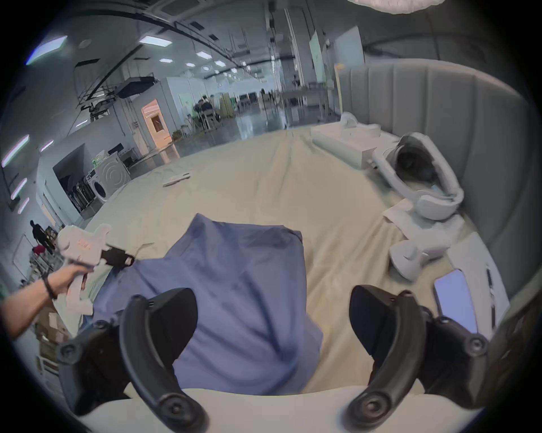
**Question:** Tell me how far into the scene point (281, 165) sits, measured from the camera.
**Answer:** 0.501 m, roughly.

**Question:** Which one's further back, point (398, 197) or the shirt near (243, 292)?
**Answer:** Looks like point (398, 197).

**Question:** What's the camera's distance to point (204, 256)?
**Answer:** Approximately 0.283 m.

